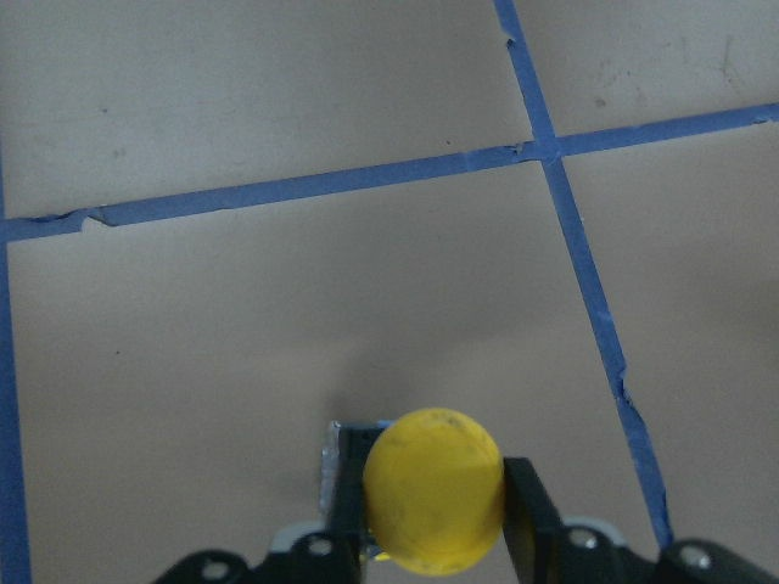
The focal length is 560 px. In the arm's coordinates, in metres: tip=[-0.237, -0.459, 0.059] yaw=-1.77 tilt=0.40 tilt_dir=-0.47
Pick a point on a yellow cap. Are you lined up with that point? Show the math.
Yellow cap: pixel (433, 489)
Going straight down, the gripper lands at: (434, 500)
Error right in the picture ≈ -0.004 m
Error up in the picture ≈ 0.003 m
Picture right, in the arm's axes = (cos(yaw), sin(yaw)) = (cos(-1.77), sin(-1.77)) = (-0.198, -0.980)
Picture up, in the arm's axes = (-sin(yaw), cos(yaw)) = (0.980, -0.198)
Move = error right · picture right + error up · picture up = -0.004 · (-0.198, -0.980) + 0.003 · (0.980, -0.198) = (0.004, 0.003) m
New position = tip + move = (-0.237, -0.459) + (0.004, 0.003) = (-0.233, -0.456) m
Distance to move = √(0.004² + 0.003²) = 0.005 m
Lined up (within 0.02 m)? 0.005 < 0.02, so yes
